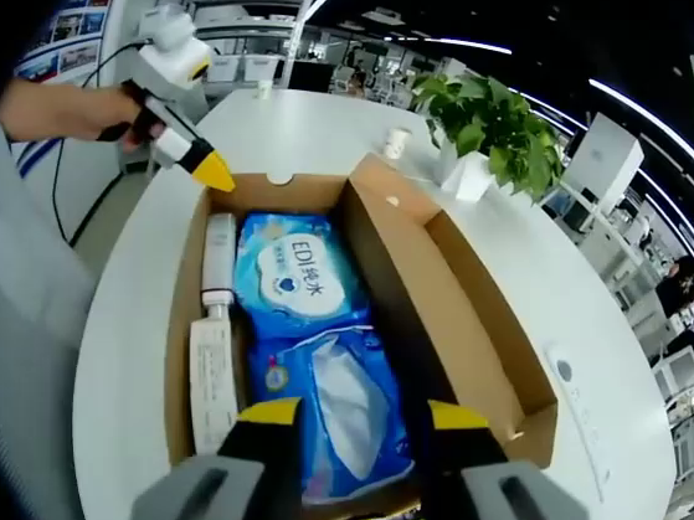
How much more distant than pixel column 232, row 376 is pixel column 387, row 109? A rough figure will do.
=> 1.18 meters
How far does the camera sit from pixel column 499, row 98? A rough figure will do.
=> 0.34 meters
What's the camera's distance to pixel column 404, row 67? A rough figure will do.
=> 4.92 meters
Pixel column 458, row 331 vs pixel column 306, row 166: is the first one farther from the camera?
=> no
